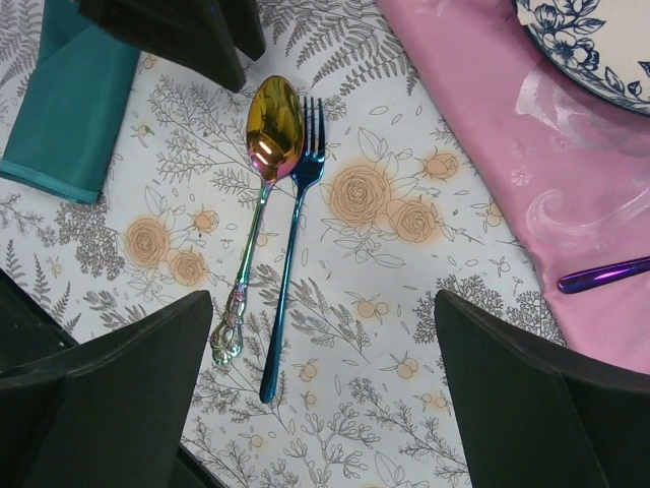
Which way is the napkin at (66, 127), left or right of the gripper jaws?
Left.

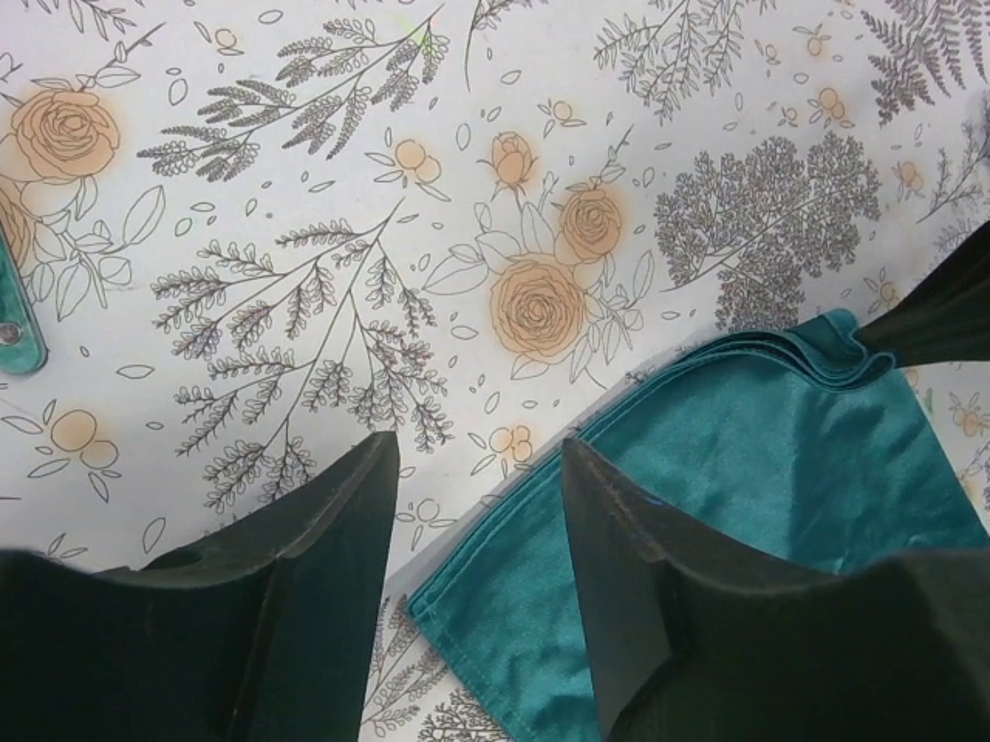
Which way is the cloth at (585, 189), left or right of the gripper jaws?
Right.

